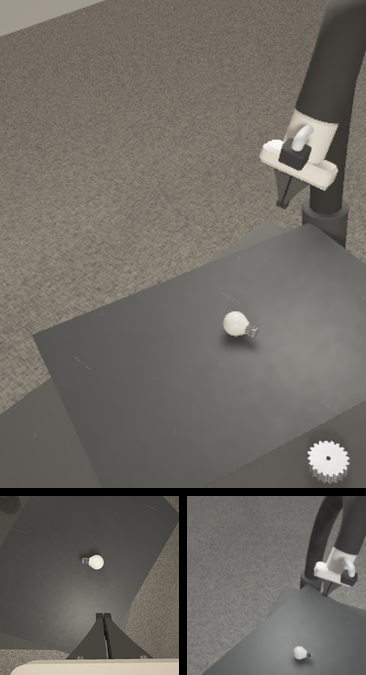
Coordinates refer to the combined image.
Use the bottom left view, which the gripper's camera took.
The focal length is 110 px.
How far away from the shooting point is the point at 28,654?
1.212 m

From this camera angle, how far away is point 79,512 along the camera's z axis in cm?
29.6

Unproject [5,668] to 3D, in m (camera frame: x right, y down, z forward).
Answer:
(-0.843, 0.837, 1.184)

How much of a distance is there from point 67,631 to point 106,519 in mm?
343

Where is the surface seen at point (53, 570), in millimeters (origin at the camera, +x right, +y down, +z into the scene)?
(-96, -40, 304)

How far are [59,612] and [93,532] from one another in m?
0.243

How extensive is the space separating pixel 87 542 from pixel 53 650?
1324 mm

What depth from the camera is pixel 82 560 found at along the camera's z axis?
295 millimetres

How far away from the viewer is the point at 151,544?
13.98 inches

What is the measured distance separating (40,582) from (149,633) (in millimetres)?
1697

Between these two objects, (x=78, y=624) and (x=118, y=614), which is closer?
(x=78, y=624)

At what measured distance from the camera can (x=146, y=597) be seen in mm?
1429

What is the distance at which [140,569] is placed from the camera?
1.182ft

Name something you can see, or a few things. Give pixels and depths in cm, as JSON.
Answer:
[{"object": "bulb", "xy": [94, 561], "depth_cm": 28.9}]

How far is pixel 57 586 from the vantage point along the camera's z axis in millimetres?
313

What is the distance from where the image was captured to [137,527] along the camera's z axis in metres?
0.336
